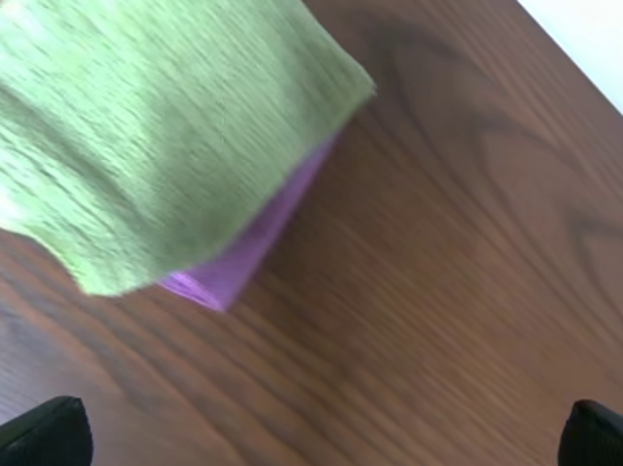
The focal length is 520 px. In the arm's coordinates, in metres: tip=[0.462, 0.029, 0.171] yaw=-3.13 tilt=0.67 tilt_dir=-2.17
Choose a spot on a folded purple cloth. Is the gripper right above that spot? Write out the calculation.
Folded purple cloth: pixel (246, 251)
Where the gripper would land: (170, 335)
Error right in the picture: about 0.031 m
Error up in the picture: about 0.043 m
Picture right, in the arm's axes = (cos(yaw), sin(yaw)) = (cos(-3.13), sin(-3.13)) = (-1.000, -0.012)
Picture up, in the arm's axes = (-sin(yaw), cos(yaw)) = (0.012, -1.000)
Move = error right * picture right + error up * picture up = 0.031 * (-1.000, -0.012) + 0.043 * (0.012, -1.000) = (-0.030, -0.043) m
Goal = tip + move = (0.462, 0.029) + (-0.030, -0.043) = (0.432, -0.014) m
Distance to move = sqrt((-0.030)^2 + (-0.043)^2) = 0.052 m
Lined up (within 0.02 m)? 0.052 >= 0.02, so no
